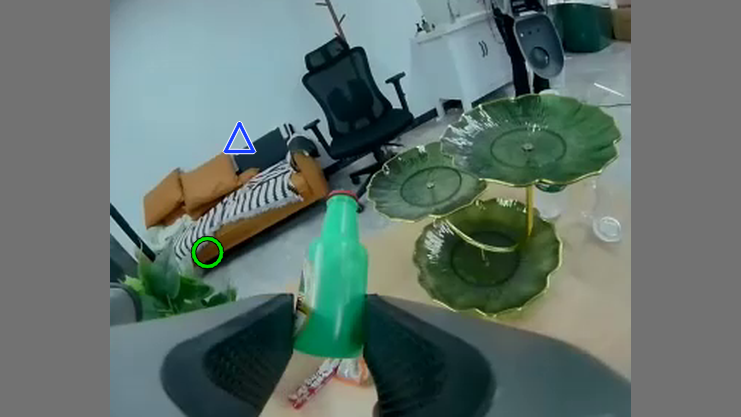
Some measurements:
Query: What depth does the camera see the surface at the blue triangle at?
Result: about 65.4 inches
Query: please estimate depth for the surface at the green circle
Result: about 54.8 inches
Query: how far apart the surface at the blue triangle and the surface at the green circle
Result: about 40.0 inches
